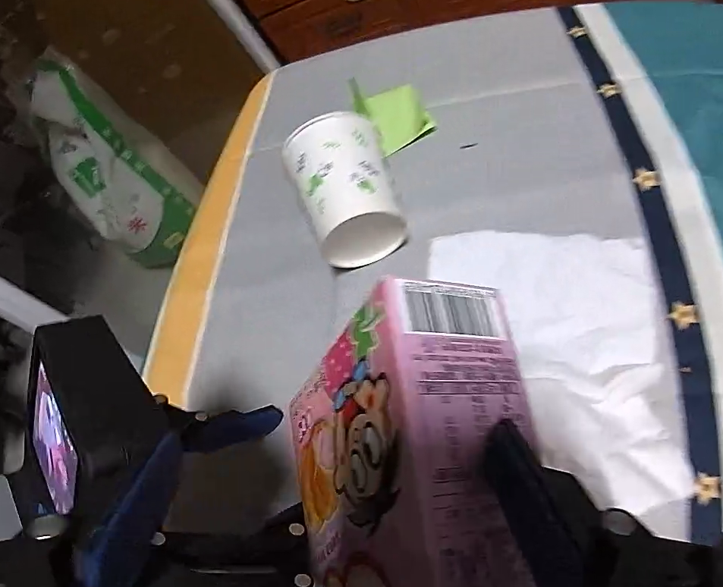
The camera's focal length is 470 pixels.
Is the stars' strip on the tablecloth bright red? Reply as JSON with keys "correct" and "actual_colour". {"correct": false, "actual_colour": "dark navy blue"}
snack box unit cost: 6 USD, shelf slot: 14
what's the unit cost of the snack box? 6 USD
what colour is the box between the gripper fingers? pink
The pink snack box at pixel (414, 490) — depth (inches)? Answer in JSON. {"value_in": 4.3}
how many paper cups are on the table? one
how far away is the cup at pixel (346, 186) from the camera in this shot
[inches] Answer in JSON. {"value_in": 10.5}
